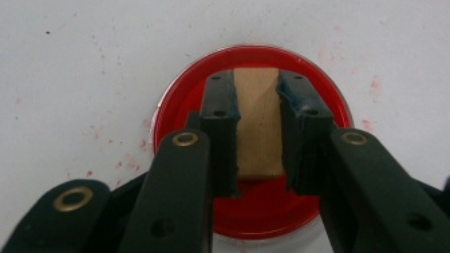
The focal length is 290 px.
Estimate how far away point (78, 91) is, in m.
0.135
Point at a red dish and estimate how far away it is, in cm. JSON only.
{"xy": [269, 212], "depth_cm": 10.6}
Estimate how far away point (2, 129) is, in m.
0.132
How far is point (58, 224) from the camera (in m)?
0.054
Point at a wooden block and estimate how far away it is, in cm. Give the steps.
Location: (257, 137)
Edge pixels: (257, 69), (260, 179)
Size in pixels = √((260 − 257)² + (179 − 69)²) = 110 px
Physical size ≈ 3.9 cm
Depth = focal length × physical size ÷ size in pixels = 290 × 3.9 ÷ 110 = 10.3 cm
